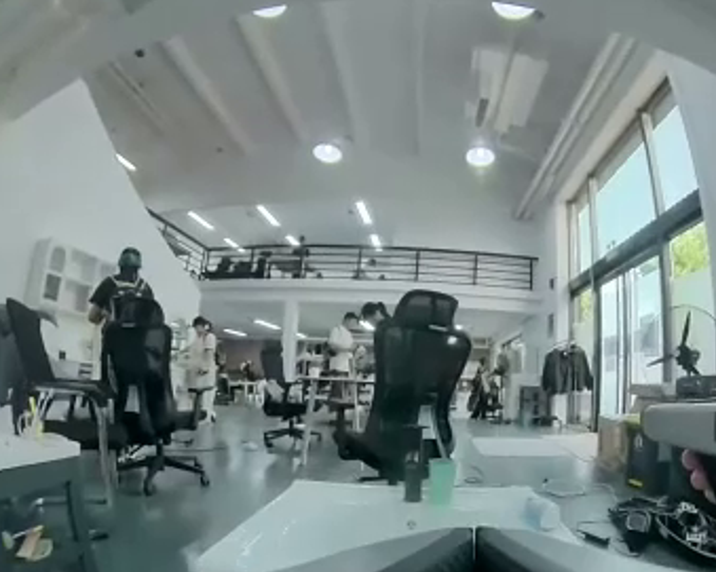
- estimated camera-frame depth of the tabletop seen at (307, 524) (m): 0.54
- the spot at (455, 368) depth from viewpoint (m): 1.49
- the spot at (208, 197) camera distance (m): 7.83
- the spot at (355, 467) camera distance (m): 2.63
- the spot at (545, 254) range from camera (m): 6.34
